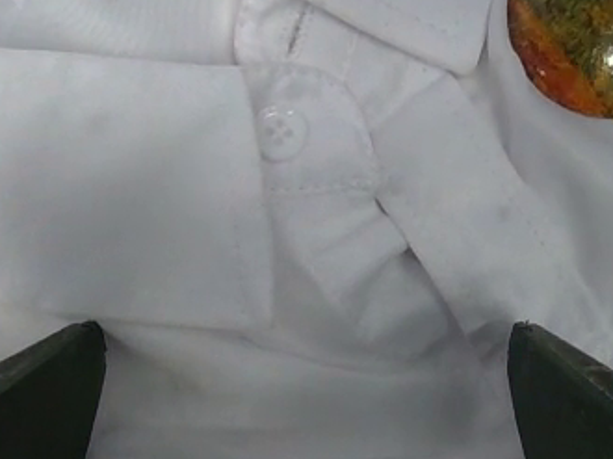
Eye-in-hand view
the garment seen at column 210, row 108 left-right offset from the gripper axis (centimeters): left 1.6
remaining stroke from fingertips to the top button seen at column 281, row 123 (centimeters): 2.9
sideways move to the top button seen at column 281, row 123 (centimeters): left 0.4
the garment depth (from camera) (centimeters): 13.2
